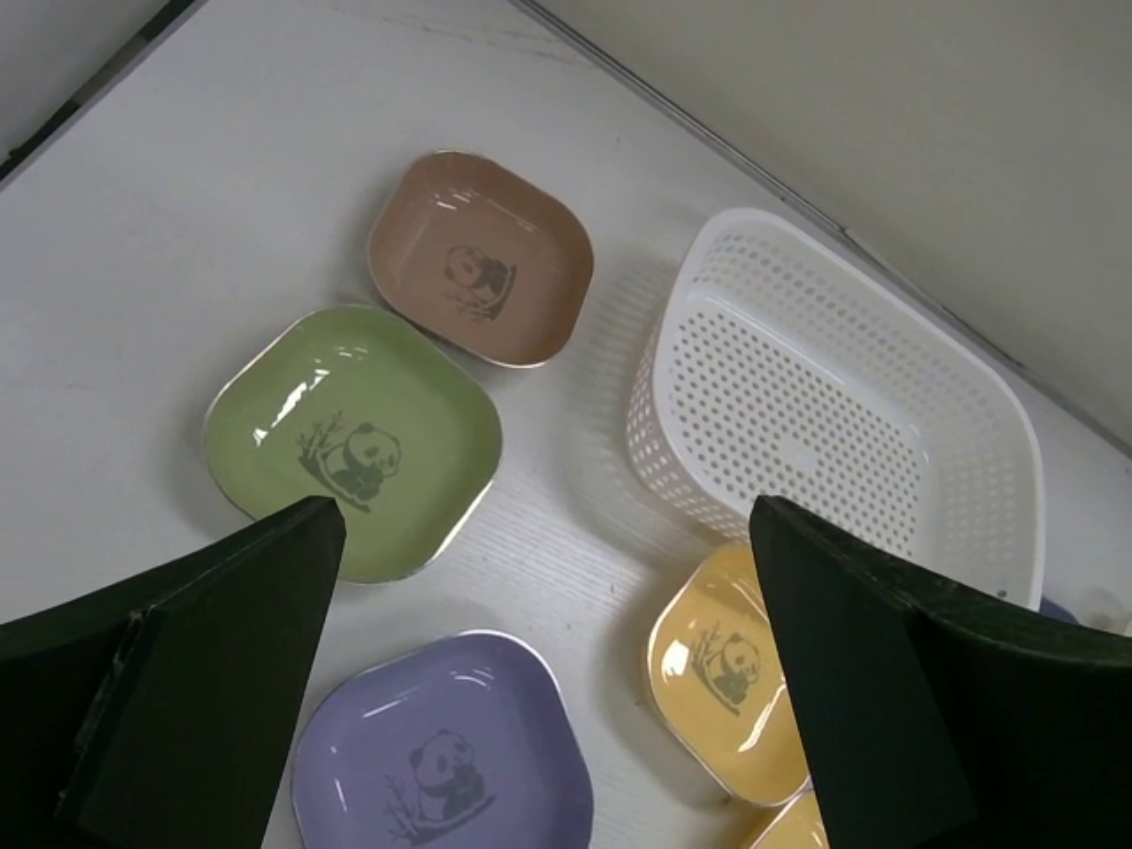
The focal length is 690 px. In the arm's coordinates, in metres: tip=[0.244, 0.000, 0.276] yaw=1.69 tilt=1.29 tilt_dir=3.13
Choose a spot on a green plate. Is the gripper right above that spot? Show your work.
Green plate: pixel (351, 411)
Going straight down, the gripper lands at: (355, 627)
Offset right in the picture ≈ -0.016 m
Offset up in the picture ≈ 0.126 m
Picture right, in the arm's axes = (cos(yaw), sin(yaw)) = (cos(1.69), sin(1.69)) = (-0.119, 0.993)
Picture up, in the arm's axes = (-sin(yaw), cos(yaw)) = (-0.993, -0.119)
Move = offset right × picture right + offset up × picture up = -0.016 × (-0.119, 0.993) + 0.126 × (-0.993, -0.119) = (-0.123, -0.031) m
Goal = tip + move = (0.244, 0.000) + (-0.123, -0.031) = (0.121, -0.031) m
Distance to move = √((-0.123)² + (-0.031)²) = 0.127 m
Lined up (within 0.02 m)? 0.127 ≥ 0.02, so no
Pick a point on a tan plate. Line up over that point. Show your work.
Tan plate: pixel (481, 257)
Going straight down, the gripper lands at: (355, 627)
Offset right in the picture ≈ 0.060 m
Offset up in the picture ≈ 0.255 m
Picture right, in the arm's axes = (cos(yaw), sin(yaw)) = (cos(1.69), sin(1.69)) = (-0.119, 0.993)
Picture up, in the arm's axes = (-sin(yaw), cos(yaw)) = (-0.993, -0.119)
Move = offset right × picture right + offset up × picture up = 0.060 × (-0.119, 0.993) + 0.255 × (-0.993, -0.119) = (-0.260, 0.029) m
Goal = tip + move = (0.244, 0.000) + (-0.260, 0.029) = (-0.016, 0.029) m
Distance to move = √((-0.260)² + 0.029²) = 0.262 m
Lined up to begin with (within 0.02 m)? 0.262 ≥ 0.02, so no
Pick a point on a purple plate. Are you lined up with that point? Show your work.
Purple plate: pixel (443, 750)
Going straight down, the gripper lands at: (355, 627)
Offset right in the picture ≈ 0.053 m
Offset up in the picture ≈ -0.063 m
Picture right, in the arm's axes = (cos(yaw), sin(yaw)) = (cos(1.69), sin(1.69)) = (-0.119, 0.993)
Picture up, in the arm's axes = (-sin(yaw), cos(yaw)) = (-0.993, -0.119)
Move = offset right × picture right + offset up × picture up = 0.053 × (-0.119, 0.993) + (-0.063) × (-0.993, -0.119) = (0.056, 0.060) m
Goal = tip + move = (0.244, 0.000) + (0.056, 0.060) = (0.300, 0.060) m
Distance to move = √(0.056² + 0.060²) = 0.082 m
Lined up (within 0.02 m)? 0.082 ≥ 0.02, so no
